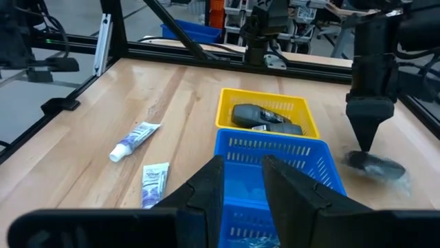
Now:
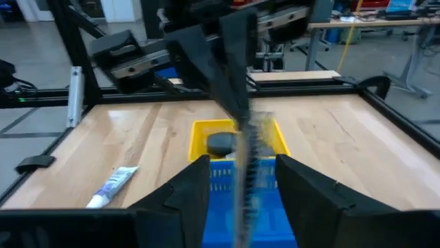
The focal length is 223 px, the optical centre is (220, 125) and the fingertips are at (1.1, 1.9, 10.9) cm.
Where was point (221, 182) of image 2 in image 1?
[244, 153]
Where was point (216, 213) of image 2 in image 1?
[236, 182]
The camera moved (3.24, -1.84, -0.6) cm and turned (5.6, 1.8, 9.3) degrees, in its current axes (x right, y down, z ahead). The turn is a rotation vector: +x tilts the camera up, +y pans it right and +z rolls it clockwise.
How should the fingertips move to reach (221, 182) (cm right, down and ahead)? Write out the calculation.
Match in image 1: (244, 153)
Lens distortion: small
Without the rotation = (244, 153) rotated by (-5.6, -1.8, -9.3) degrees = (243, 171)
Shift in x = 243 - 221 = 22 px
Pixels from centre = 243 - 220 = 23 px
Depth = (focal length · move right - pixels from centre · move ahead) / shift = (223 · 3.24 - 23 · (-0.6)) / 22 = (722.52 - (-13.8)) / 22 = 736.32 / 22 = 33.5 cm
Right of the camera = (x - centre x) · depth / focal length = (221 - 220) · 33.5 / 223 = 0.2 cm
Down from the camera = (y - centre y) · depth / focal length = (182 - 125) · 33.5 / 223 = 8.6 cm
Offset = (right, down, depth) - fingertips = (0.2, 8.6, 33.5) - (1.1, 1.9, 10.9) = (-0.9, 6.7, 22.6) cm
Is that point where the fingertips would close? no
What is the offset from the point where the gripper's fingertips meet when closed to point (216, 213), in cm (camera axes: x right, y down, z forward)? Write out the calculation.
Match in image 1: (236, 182)
Lens distortion: small
Without the rotation = (236, 182) rotated by (-5.6, -1.8, -9.3) degrees = (240, 203)
Shift in x = 240 - 216 = 24 px
Pixels from centre = 240 - 220 = 20 px
Depth = (focal length · move right - pixels from centre · move ahead) / shift = (223 · 3.24 - 20 · (-0.6)) / 24 = (722.52 - (-12)) / 24 = 734.52 / 24 = 30.6 cm
Right of the camera = (x - centre x) · depth / focal length = (216 - 220) · 30.6 / 223 = -0.5 cm
Down from the camera = (y - centre y) · depth / focal length = (213 - 125) · 30.6 / 223 = 12.1 cm
Offset = (right, down, depth) - fingertips = (-0.5, 12.1, 30.6) - (1.1, 1.9, 10.9) = (-1.6, 10.2, 19.7) cm
Is that point where the fingertips would close? no
